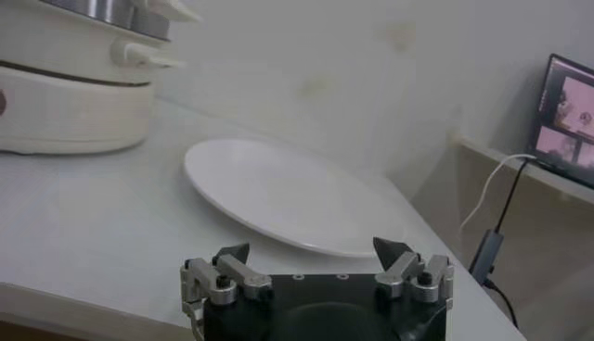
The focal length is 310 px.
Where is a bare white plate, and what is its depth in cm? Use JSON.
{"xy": [283, 191], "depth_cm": 45.9}
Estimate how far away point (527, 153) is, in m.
0.681
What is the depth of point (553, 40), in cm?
71.9
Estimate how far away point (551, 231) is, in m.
0.825
